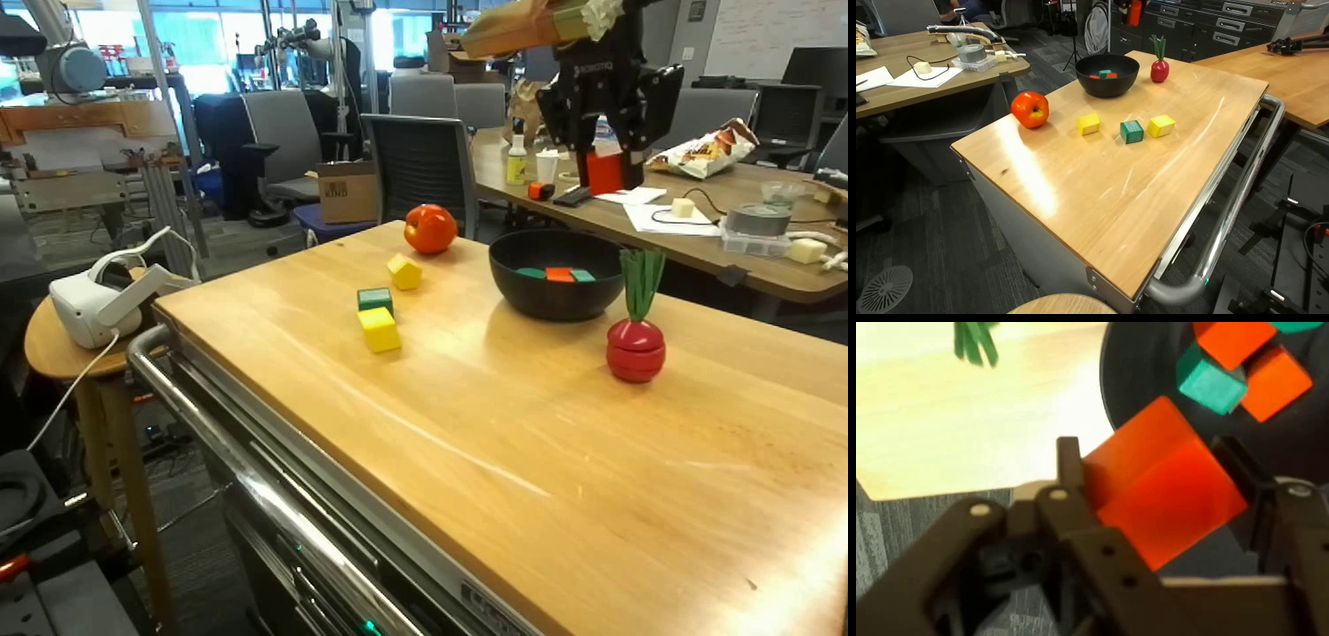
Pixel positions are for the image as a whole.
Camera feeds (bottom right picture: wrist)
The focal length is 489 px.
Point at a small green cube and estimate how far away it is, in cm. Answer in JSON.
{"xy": [1212, 384], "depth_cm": 28.2}
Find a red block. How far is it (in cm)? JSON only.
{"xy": [1176, 506], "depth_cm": 14.1}
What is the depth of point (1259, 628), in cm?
8.3
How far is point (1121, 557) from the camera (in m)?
0.092
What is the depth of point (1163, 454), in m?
0.140
